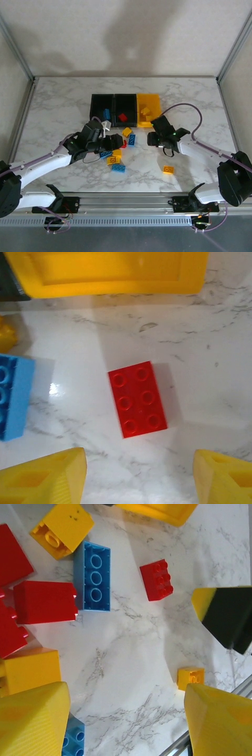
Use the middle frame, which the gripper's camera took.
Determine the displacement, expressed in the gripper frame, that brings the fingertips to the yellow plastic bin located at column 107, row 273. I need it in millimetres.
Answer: Left by 21 millimeters, up by 78 millimeters and forward by 77 millimeters.
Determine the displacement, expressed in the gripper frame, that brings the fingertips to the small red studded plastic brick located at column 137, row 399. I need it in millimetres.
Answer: Left by 2 millimeters, up by 1 millimeter and forward by 51 millimeters.
